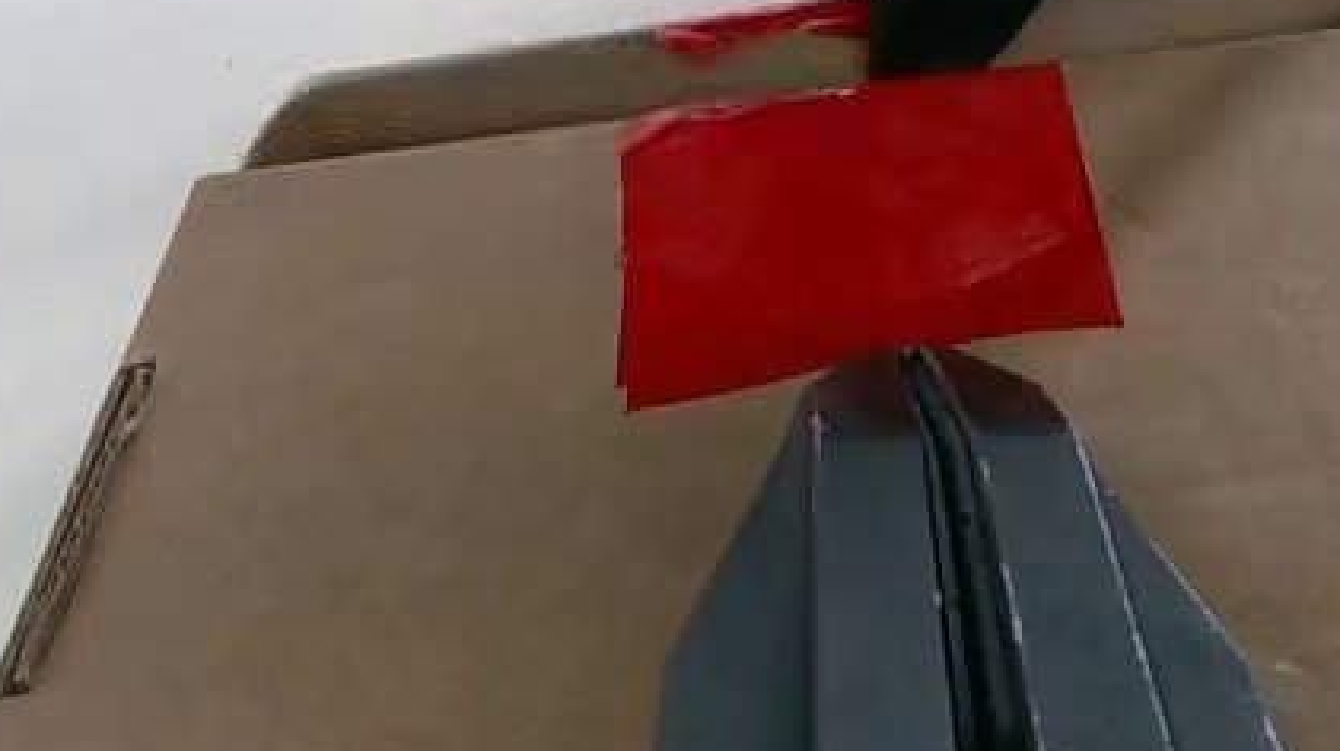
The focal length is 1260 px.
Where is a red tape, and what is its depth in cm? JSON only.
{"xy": [835, 227], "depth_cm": 12.1}
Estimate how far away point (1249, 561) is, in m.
0.096
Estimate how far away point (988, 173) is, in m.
0.123
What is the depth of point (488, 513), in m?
0.108
